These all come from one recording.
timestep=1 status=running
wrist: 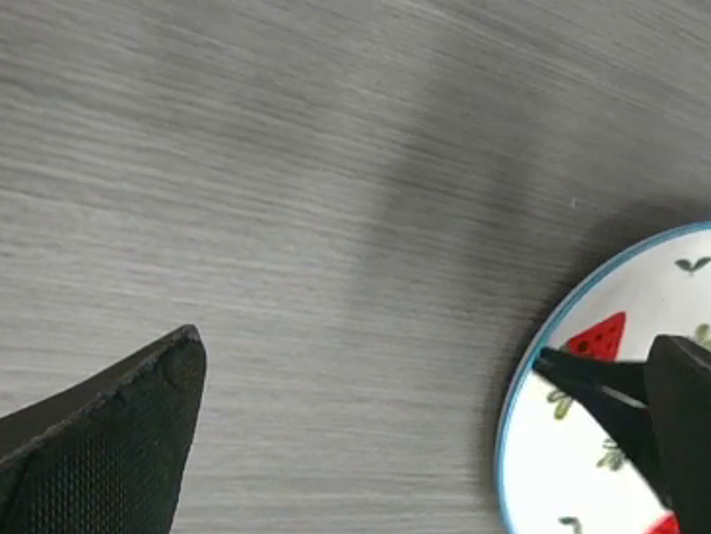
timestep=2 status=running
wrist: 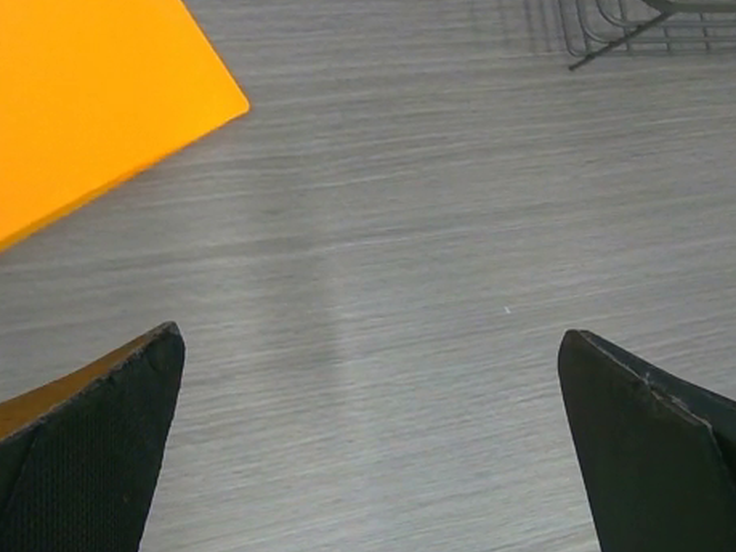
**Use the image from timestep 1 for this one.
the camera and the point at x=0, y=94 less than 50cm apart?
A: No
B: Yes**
B

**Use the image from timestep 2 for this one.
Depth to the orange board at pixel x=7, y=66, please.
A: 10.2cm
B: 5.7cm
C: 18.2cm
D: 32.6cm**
D

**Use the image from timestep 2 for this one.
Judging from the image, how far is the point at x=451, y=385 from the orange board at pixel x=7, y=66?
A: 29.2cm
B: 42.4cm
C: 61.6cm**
A

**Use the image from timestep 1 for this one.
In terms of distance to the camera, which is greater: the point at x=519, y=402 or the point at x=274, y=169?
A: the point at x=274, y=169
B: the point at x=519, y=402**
B

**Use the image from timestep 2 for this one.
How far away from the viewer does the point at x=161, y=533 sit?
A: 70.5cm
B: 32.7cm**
B

